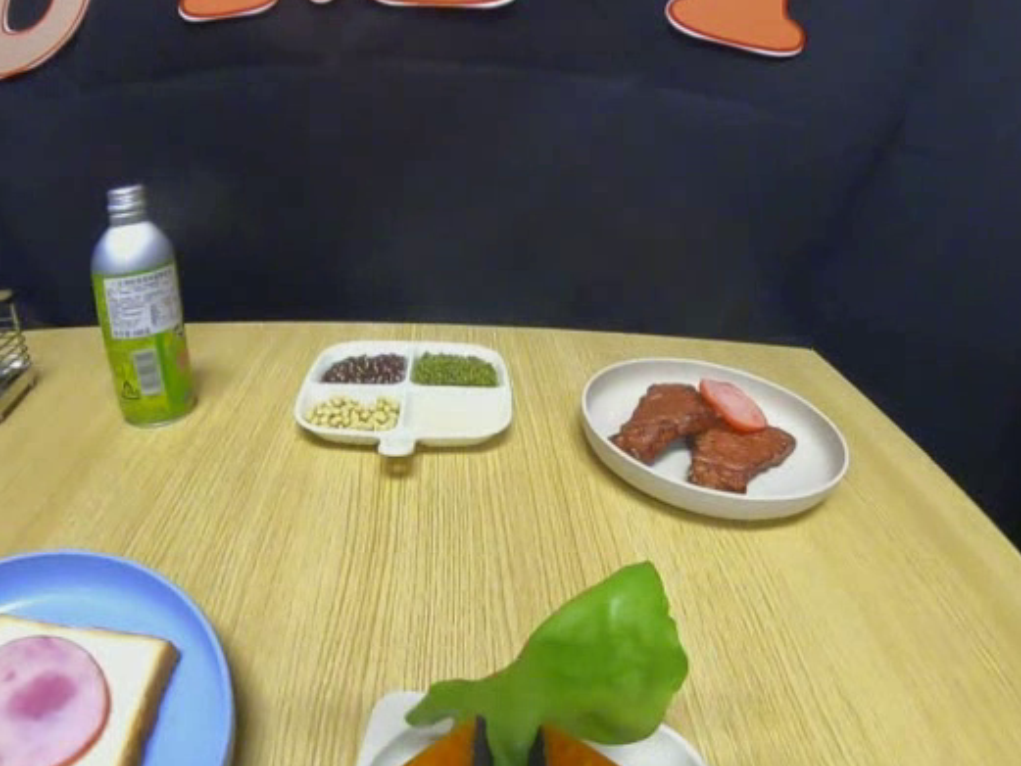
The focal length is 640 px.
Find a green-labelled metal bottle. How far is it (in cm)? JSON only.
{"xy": [136, 253], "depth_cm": 36.4}
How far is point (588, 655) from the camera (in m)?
0.152
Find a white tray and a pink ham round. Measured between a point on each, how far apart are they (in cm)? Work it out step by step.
White tray: at (459, 416), depth ≈ 46.1 cm
Pink ham round: at (32, 694), depth ≈ 19.7 cm
Difference across the image ≈ 22.4 cm
Depth difference = 46.1 - 19.7 = 26.4 cm
Distance = sqrt(difference across the image^2 + depth difference^2) = sqrt(22.4^2 + 26.4^2) = 34.6 cm
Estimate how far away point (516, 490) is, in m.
0.410
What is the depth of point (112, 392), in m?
0.481
